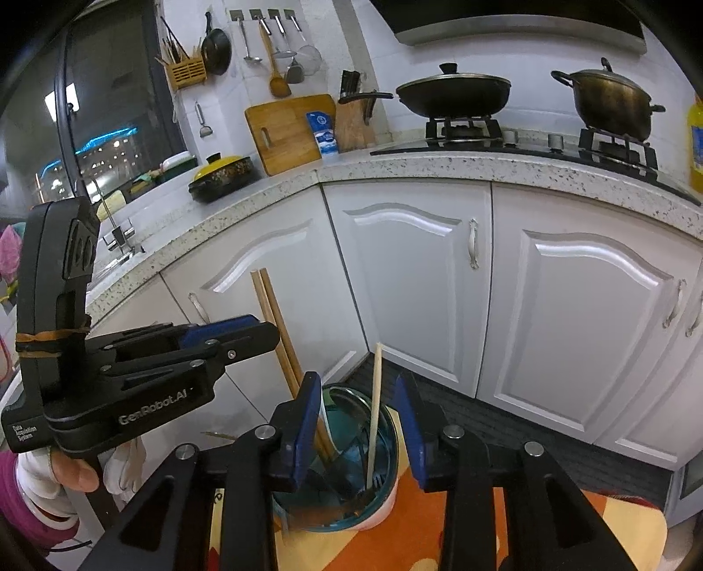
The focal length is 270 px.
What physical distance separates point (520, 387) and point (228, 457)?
0.757 metres

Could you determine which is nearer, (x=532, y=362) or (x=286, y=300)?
(x=532, y=362)

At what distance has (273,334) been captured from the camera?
6.27 inches

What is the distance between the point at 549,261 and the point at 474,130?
439 millimetres

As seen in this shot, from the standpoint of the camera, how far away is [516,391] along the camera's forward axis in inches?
25.13

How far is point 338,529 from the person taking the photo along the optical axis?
148 mm

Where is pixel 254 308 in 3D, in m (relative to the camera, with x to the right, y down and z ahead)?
(-0.246, -0.009, 0.640)

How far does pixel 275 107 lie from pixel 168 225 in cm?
58.0

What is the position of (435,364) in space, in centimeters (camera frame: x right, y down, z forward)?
(26.2, 16.7, 82.9)

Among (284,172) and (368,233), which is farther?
(284,172)

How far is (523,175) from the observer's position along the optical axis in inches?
12.71

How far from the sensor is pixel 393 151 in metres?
0.538

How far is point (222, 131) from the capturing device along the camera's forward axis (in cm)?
84.2

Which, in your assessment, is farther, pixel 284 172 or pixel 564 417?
pixel 284 172

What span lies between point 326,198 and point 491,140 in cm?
47.1

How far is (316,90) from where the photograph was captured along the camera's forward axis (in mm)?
824

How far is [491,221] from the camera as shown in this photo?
1.438 feet

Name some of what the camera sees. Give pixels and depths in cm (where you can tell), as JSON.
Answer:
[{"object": "fork handle", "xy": [376, 395]}, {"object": "chopsticks", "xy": [275, 316]}, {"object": "cup", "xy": [389, 444], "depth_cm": 17.8}, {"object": "black mat", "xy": [527, 426], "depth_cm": 67.2}]
